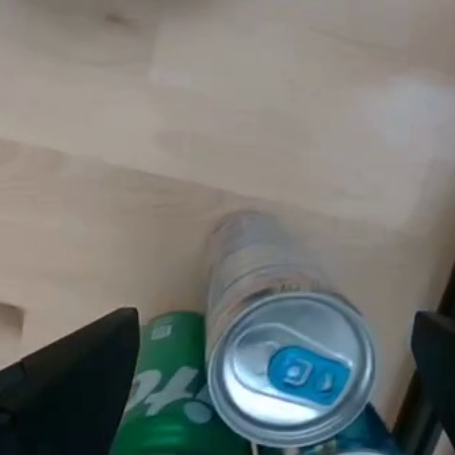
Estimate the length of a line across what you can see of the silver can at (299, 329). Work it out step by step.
Real size: about 4.9 cm
Opposite edges: (209, 329), (367, 329)
Size in the image = 367 - 209 = 158 px
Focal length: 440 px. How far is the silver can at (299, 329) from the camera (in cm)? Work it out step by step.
Depth = focal length * real size / size in the image = 440 * 4.9 / 158 = 13.6 cm
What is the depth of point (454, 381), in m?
0.089
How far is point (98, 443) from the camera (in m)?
0.084
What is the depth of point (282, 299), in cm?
13.1
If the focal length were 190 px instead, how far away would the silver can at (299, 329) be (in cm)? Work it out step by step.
Depth = focal length * real size / size in the image = 190 * 4.9 / 158 = 5.9 cm
